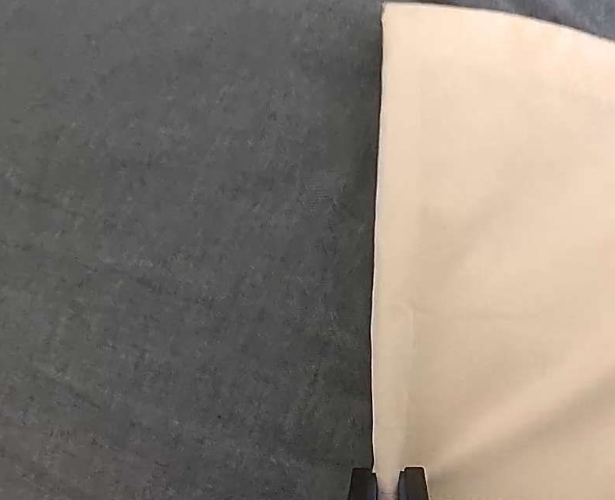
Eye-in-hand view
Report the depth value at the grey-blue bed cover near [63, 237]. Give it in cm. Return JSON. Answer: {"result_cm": 17.2}
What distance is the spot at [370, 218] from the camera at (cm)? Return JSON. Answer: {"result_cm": 16.1}
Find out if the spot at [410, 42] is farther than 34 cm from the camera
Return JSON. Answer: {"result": false}
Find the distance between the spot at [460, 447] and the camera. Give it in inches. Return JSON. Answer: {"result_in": 4.9}
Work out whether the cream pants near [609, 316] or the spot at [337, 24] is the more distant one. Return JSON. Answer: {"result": "spot at [337, 24]"}
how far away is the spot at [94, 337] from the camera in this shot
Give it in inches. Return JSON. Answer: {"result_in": 6.1}
